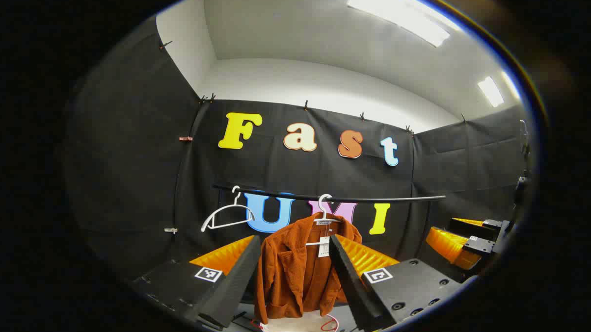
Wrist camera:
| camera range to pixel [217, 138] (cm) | 100.4 |
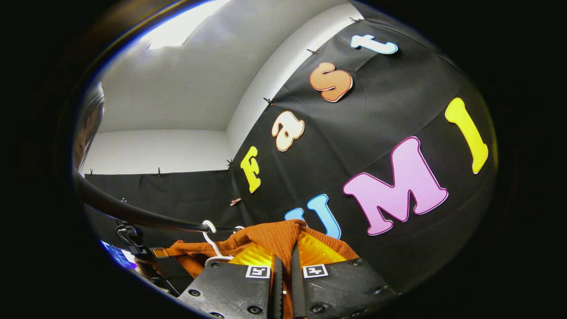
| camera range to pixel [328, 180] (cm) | 61.5 |
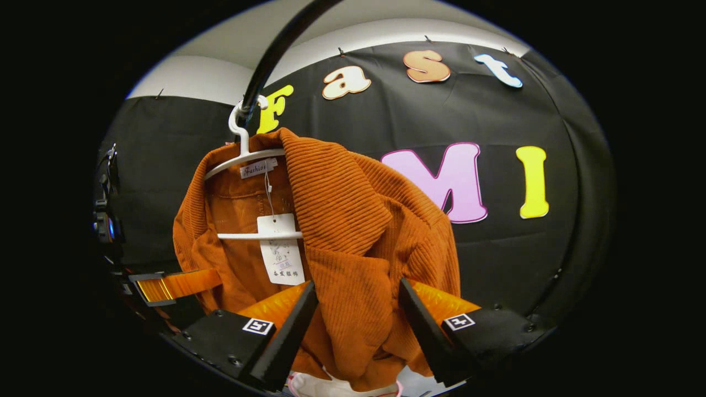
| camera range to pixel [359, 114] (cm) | 65.0 |
